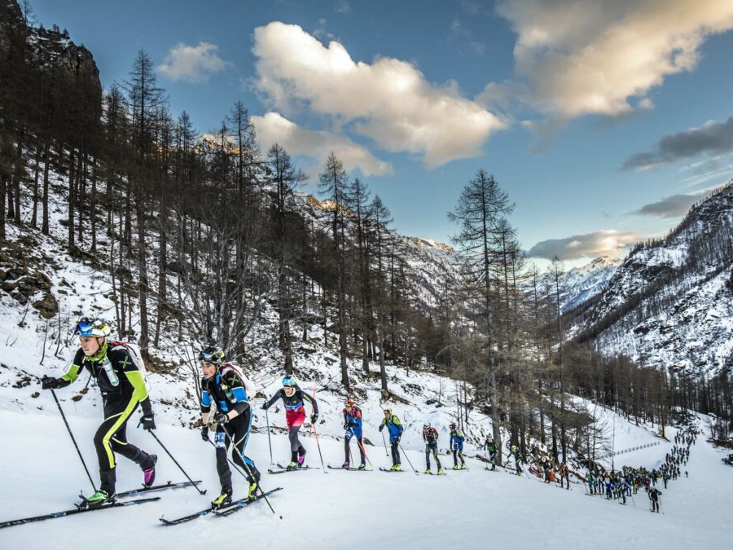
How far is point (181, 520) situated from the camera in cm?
544

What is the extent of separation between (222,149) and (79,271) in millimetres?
11510

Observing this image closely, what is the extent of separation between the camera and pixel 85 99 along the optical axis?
32.9 m

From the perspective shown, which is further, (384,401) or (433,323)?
(433,323)

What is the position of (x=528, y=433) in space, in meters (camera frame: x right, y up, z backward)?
(12.03, -11.71, -28.21)

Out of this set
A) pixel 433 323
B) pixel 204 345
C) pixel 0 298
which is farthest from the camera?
pixel 433 323

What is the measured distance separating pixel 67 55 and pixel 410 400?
6380cm

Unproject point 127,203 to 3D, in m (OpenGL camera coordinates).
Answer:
(-13.88, 4.18, -23.05)

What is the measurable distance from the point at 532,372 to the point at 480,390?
146 inches

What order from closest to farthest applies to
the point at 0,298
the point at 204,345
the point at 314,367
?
the point at 204,345, the point at 0,298, the point at 314,367

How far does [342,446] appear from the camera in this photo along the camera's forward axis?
15.9 meters

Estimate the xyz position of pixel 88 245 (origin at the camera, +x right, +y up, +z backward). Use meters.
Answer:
(-20.11, 2.13, -28.78)

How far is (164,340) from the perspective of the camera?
896 inches

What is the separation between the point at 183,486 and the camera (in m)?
7.34

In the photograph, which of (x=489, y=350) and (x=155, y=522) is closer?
(x=155, y=522)

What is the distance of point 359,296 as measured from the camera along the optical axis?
3132cm

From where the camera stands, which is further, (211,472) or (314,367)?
(314,367)

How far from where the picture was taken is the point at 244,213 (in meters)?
14.1

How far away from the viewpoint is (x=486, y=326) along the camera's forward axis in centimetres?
2011

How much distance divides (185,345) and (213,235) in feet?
35.8

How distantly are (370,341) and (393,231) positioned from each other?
45.2ft

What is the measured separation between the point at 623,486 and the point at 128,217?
1470 inches

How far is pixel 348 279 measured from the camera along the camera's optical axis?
27.9 meters
